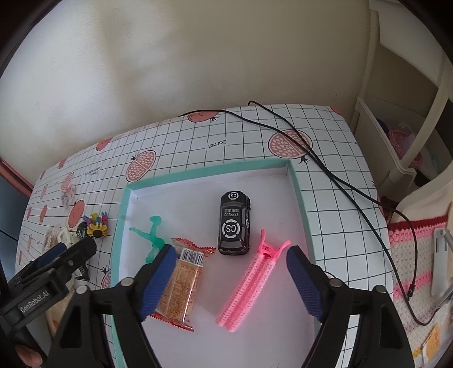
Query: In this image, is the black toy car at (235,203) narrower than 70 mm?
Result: Yes
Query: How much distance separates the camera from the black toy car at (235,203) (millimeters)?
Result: 184 mm.
